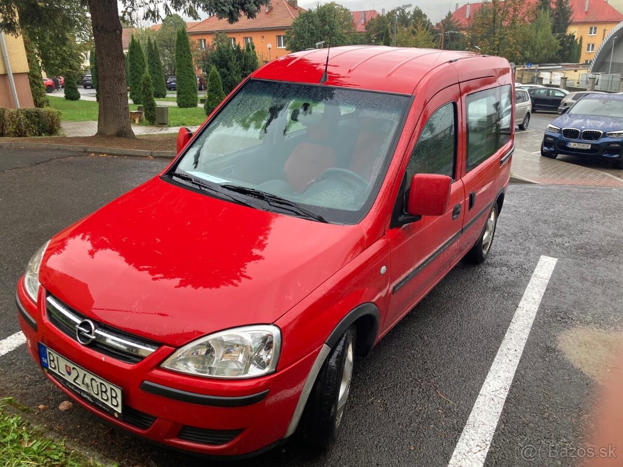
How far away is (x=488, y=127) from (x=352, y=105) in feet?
6.10

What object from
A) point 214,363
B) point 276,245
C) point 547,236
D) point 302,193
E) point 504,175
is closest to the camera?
point 214,363

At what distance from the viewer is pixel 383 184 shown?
3.08 m

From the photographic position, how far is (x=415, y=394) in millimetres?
3455

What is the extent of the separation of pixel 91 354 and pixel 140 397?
31cm

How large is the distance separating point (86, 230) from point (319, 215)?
1.33m

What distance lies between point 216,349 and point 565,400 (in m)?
2.52

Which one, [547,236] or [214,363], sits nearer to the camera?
[214,363]

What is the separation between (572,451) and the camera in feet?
9.89

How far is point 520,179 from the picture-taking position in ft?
34.3

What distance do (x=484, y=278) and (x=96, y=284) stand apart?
4117mm

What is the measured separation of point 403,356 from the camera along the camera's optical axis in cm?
390

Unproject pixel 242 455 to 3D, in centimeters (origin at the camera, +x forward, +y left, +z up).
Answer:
(237, 31, -102)

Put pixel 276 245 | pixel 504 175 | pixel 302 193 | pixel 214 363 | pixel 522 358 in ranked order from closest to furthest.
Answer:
pixel 214 363
pixel 276 245
pixel 302 193
pixel 522 358
pixel 504 175

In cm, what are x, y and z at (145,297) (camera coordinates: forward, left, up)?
(235, 75, -29)

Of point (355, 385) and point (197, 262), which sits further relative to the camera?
point (355, 385)

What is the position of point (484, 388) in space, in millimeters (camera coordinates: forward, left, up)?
(3572, -1191, -1066)

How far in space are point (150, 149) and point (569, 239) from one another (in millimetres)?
8348

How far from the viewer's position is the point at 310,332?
2422 millimetres

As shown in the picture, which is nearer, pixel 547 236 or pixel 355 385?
pixel 355 385

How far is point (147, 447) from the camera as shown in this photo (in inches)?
110

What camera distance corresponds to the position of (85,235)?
2.90 meters

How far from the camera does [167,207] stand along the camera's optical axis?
122 inches
